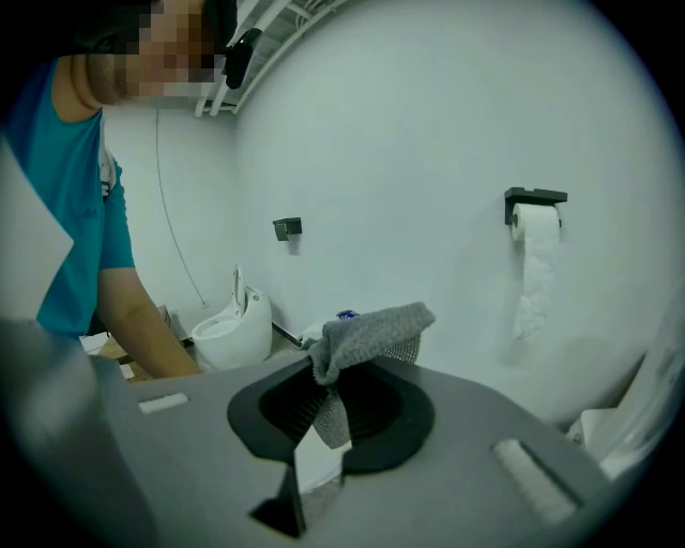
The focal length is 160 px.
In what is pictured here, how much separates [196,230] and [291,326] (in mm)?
1381

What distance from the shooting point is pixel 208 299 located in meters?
1.47

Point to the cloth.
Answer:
(370, 328)

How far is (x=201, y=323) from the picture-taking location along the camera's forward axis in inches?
42.83

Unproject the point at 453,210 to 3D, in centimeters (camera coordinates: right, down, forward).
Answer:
(37.3, -20.0, 44.8)

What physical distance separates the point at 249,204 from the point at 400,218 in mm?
1394

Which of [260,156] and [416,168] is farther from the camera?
[260,156]

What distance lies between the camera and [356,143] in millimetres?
592

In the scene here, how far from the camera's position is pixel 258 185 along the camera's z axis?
119.2 cm

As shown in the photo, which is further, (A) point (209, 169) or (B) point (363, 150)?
(A) point (209, 169)

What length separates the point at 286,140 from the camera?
0.86m

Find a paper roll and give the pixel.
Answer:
[535,257]

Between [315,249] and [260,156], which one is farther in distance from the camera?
[260,156]

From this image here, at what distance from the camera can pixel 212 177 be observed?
4.347ft

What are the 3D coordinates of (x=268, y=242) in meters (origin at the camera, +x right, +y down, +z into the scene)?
(-0.585, -0.238, 1.260)

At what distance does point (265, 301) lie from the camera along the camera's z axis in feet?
4.03

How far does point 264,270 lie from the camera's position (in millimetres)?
1422

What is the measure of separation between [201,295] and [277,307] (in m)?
0.90

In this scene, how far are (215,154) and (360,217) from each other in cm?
188.6
